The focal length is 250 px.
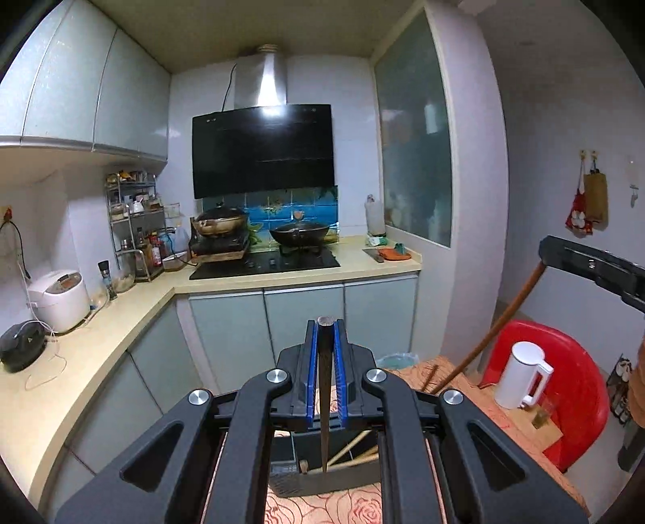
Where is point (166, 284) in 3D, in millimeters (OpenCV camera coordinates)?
(-740, 83, 1020)

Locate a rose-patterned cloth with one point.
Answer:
[322, 506]

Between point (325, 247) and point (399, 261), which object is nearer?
point (399, 261)

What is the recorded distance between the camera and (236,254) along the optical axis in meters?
1.128

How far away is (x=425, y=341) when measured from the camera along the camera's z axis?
44.79 inches

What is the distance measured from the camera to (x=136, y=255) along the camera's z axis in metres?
1.023

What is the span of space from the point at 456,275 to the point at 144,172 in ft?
5.629

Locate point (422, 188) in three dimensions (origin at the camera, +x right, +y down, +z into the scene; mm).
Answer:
(477, -373, 1072)

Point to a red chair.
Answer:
[581, 387]

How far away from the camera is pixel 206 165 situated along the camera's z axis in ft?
4.118

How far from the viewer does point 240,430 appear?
5.5 cm

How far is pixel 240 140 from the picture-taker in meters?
1.242

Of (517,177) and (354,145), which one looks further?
(517,177)

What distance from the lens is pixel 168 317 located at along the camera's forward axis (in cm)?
94.0

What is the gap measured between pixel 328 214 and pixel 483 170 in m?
1.001

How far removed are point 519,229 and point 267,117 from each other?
2.186 metres

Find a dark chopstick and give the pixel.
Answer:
(324, 403)

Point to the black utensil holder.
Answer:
(318, 481)

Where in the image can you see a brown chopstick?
(496, 327)

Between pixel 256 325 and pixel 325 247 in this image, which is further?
pixel 325 247

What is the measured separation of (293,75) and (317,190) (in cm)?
82.1

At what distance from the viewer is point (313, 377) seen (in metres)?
0.082

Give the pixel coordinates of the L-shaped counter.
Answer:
[81, 355]
